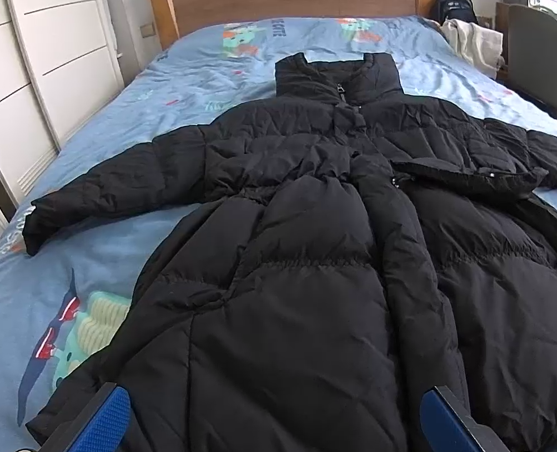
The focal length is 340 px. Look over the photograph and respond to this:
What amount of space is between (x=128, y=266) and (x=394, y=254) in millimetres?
313

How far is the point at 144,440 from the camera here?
181 mm

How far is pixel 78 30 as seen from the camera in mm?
1236

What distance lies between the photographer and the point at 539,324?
0.21 meters

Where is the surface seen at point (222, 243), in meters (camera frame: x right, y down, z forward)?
(-0.052, 0.016, 0.320)

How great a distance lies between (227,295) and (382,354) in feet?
0.44

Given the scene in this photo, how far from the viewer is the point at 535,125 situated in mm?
639

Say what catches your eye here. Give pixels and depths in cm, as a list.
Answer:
- bed [7, 296]: 40.2 cm
- black puffer coat [312, 253]: 28.8 cm

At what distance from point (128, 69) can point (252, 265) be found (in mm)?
2112

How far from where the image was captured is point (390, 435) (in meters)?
0.17

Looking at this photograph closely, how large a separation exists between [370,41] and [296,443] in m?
1.52

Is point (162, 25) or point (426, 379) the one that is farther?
point (162, 25)

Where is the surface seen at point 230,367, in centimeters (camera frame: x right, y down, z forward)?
(-3.4, 9.9, 22.4)

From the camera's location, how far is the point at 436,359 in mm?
200

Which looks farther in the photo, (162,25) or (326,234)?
(162,25)

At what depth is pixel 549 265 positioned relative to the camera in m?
0.26

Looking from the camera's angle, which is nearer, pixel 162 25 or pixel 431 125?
pixel 431 125

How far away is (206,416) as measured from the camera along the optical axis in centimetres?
19.9
